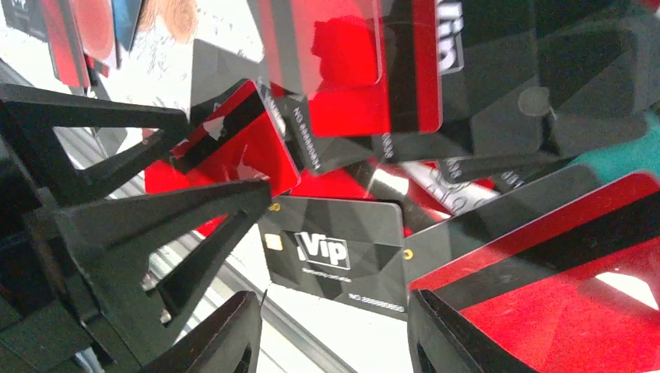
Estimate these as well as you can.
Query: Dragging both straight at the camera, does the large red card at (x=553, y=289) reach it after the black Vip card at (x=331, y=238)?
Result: no
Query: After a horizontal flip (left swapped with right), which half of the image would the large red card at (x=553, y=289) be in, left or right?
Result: left
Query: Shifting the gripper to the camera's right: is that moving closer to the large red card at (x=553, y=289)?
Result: yes
